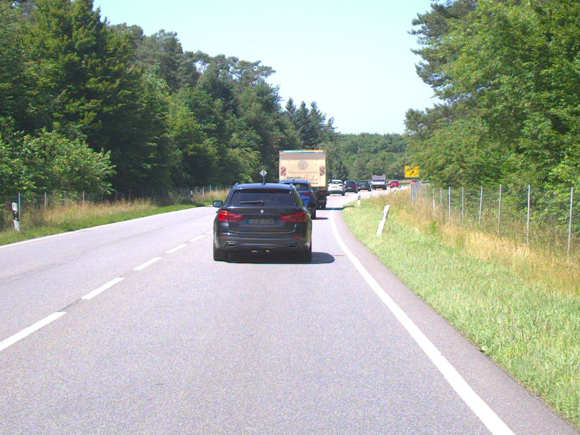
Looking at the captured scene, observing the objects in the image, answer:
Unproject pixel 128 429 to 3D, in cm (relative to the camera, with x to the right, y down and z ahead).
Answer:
(-100, 130, 899)

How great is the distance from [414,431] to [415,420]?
0.38 metres

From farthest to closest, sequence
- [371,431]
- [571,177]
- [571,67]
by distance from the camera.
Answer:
1. [571,177]
2. [571,67]
3. [371,431]

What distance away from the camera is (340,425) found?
364 inches

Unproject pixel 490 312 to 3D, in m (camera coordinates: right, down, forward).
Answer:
(2.15, 1.01, 15.63)

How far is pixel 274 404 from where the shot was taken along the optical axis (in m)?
10.0

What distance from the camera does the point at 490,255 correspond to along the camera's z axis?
29.0 meters

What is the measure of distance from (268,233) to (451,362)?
44.5 feet

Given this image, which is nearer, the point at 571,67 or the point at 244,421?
the point at 244,421

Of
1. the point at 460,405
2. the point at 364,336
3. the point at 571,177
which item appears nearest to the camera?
the point at 460,405

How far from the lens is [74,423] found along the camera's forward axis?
921 cm

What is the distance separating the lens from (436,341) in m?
14.0

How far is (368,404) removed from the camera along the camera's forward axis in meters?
10.1

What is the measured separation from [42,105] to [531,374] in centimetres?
6830

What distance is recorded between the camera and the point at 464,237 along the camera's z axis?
33.9 meters

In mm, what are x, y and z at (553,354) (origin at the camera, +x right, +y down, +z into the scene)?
(2133, 1103, 11819)

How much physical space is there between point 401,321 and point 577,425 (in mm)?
6651

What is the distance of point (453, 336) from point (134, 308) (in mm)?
4349

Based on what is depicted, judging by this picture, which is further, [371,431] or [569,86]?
[569,86]

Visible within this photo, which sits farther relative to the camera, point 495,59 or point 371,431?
point 495,59

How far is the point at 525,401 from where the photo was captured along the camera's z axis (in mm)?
10266

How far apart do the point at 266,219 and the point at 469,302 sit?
9068mm

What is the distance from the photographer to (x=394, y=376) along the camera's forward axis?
37.9ft
